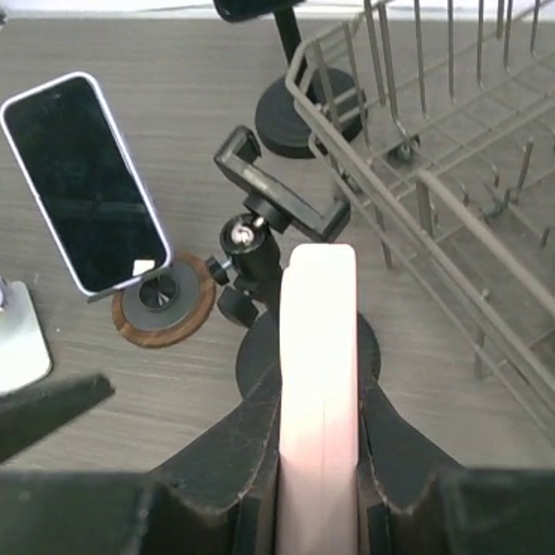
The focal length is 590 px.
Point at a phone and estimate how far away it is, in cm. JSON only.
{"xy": [68, 145], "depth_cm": 41.2}
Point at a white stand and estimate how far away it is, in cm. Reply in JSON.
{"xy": [8, 352], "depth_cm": 50.4}
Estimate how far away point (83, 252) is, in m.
0.427
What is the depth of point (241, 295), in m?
0.321
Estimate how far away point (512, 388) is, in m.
0.419
